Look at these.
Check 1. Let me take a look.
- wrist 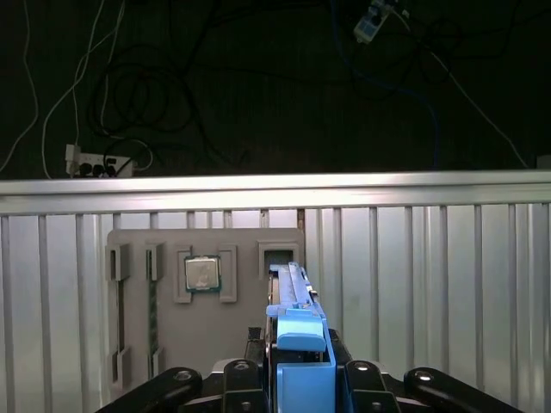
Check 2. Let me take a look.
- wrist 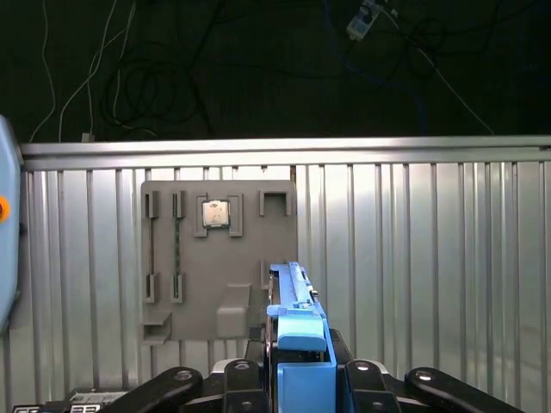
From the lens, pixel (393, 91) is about 1294 millimeters away.
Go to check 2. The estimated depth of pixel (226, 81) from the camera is 1280 millimeters.
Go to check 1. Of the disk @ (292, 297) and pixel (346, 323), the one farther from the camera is pixel (346, 323).
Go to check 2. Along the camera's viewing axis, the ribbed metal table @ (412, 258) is 475 millimeters out.
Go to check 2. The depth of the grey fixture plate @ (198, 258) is 457 millimeters.
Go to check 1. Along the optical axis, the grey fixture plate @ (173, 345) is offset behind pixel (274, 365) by 236 millimeters.
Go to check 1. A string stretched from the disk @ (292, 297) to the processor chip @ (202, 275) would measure 198 millimeters.
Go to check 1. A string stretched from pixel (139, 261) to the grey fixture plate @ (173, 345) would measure 97 millimeters.
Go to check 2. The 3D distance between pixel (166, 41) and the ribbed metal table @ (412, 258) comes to 1225 millimeters.
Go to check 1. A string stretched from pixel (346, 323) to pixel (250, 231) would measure 146 millimeters.
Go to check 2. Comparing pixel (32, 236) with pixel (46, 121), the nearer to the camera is pixel (32, 236).
